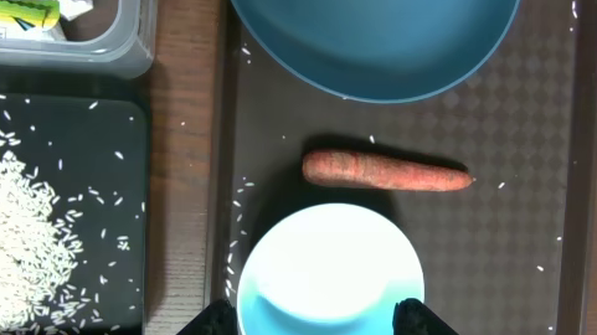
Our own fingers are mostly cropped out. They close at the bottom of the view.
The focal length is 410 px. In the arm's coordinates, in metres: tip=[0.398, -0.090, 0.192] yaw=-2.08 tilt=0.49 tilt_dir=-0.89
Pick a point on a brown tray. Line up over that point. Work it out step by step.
Brown tray: pixel (498, 233)
Where the gripper would land: (256, 224)
Offset right in the image ≈ 0.191 m
Offset up in the image ≈ -0.009 m
Image right, in the arm's axes = (cos(yaw), sin(yaw)) = (cos(-2.08), sin(-2.08)) = (-0.487, -0.873)
Image up, in the arm's axes = (-sin(yaw), cos(yaw)) = (0.873, -0.487)
Move = offset right × image right + offset up × image up = 0.191 × (-0.487, -0.873) + (-0.009) × (0.873, -0.487) = (-0.101, -0.162) m
Goal = tip + move = (0.398, -0.090) + (-0.101, -0.162) = (0.297, -0.252) m
Distance to move = √((-0.101)² + (-0.162)²) = 0.191 m
Already lined up (within 0.02 m)? 0.191 ≥ 0.02, so no
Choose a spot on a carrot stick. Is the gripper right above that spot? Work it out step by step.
Carrot stick: pixel (335, 166)
Where the gripper would land: (256, 224)
Offset right in the image ≈ 0.050 m
Offset up in the image ≈ 0.042 m
Image right, in the arm's axes = (cos(yaw), sin(yaw)) = (cos(-2.08), sin(-2.08)) = (-0.487, -0.873)
Image up, in the arm's axes = (-sin(yaw), cos(yaw)) = (0.873, -0.487)
Move = offset right × image right + offset up × image up = 0.050 × (-0.487, -0.873) + 0.042 × (0.873, -0.487) = (0.012, -0.064) m
Goal = tip + move = (0.398, -0.090) + (0.012, -0.064) = (0.410, -0.154) m
Distance to move = √(0.012² + (-0.064)²) = 0.065 m
Lined up (within 0.02 m)? 0.065 ≥ 0.02, so no
